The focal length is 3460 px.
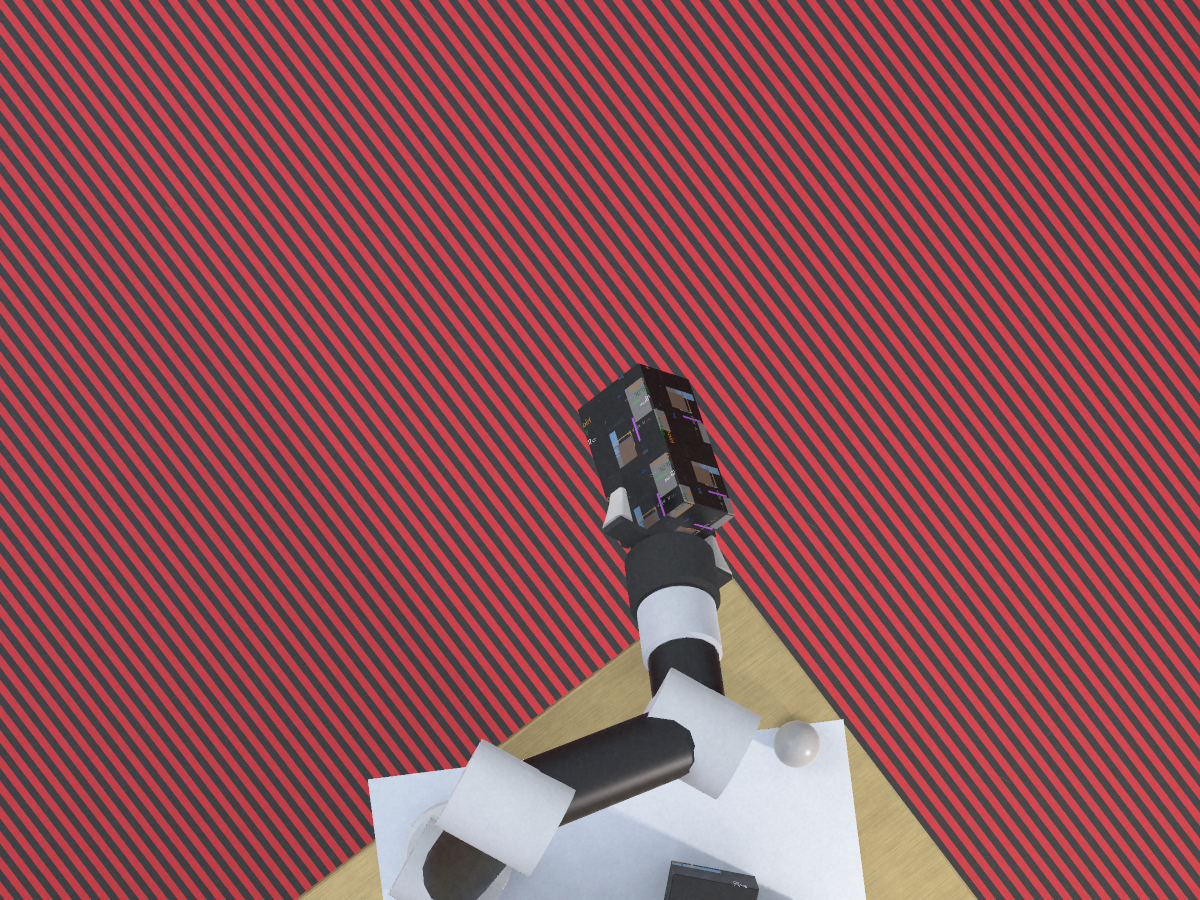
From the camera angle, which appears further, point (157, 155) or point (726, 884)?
point (157, 155)

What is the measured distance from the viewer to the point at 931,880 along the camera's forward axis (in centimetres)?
294.1

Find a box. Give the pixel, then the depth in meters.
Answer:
[657,452], 2.738 meters

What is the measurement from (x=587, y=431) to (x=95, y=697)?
3.533 feet

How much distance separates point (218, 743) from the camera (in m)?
3.693

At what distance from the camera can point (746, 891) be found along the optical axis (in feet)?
9.385

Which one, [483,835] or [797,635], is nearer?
[483,835]

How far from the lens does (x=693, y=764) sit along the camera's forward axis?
2.576 m

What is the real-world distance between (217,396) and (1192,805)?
112.8 centimetres

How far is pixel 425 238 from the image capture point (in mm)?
3683

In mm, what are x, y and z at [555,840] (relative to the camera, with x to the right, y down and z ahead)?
(-38, 332, 2940)

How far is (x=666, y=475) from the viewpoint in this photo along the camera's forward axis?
107.32 inches

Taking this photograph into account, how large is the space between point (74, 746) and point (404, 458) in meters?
0.468

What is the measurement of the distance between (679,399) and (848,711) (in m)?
0.982

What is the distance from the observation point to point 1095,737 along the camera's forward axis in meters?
3.693

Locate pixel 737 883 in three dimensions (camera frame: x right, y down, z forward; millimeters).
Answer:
(114, 360, 2873)

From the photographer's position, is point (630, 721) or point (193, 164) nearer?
point (630, 721)

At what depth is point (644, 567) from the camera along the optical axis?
267.5cm
